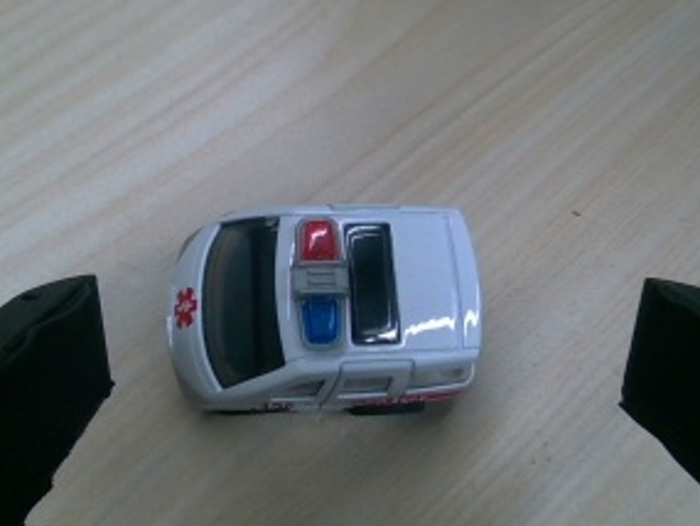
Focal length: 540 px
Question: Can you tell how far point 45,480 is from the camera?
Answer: 67 mm

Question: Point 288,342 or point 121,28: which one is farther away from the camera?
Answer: point 121,28

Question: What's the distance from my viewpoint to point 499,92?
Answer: 153 mm

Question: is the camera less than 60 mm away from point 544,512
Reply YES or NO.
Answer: NO

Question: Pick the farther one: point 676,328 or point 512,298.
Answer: point 512,298

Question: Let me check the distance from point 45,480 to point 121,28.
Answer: 122 mm

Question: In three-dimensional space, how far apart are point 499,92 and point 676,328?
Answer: 94 mm

